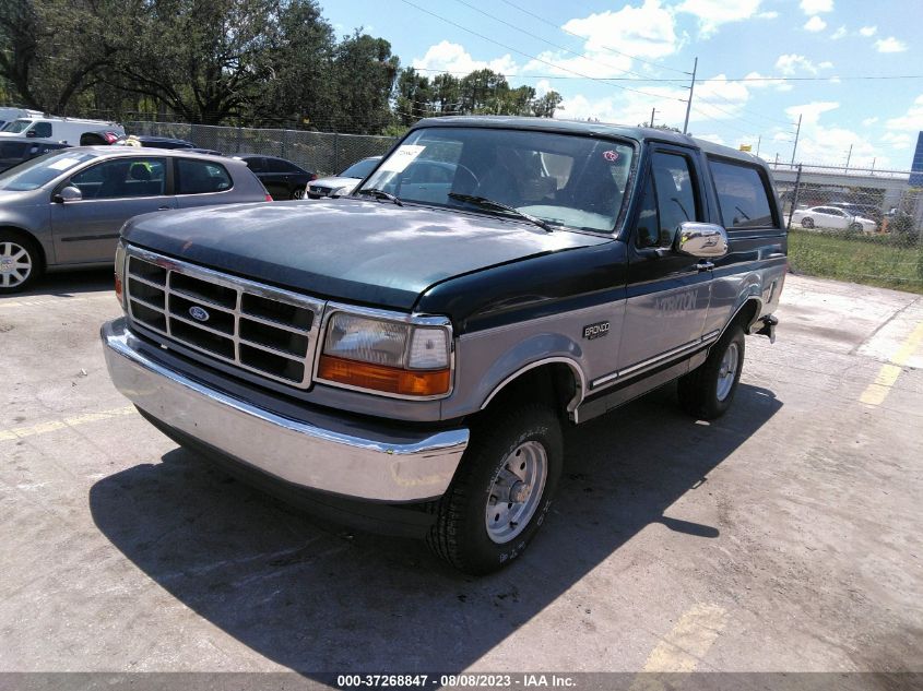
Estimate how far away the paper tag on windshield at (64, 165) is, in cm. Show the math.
Edges: (49, 166), (78, 160)
True span ≈ 34.1 cm
Apparent span = √((78 − 49)² + (166 − 160)²) = 30 px
Focal length ≈ 700 px
Depth = focal length × true span / apparent span = 700 × 34.1 / 30 = 795.7 cm
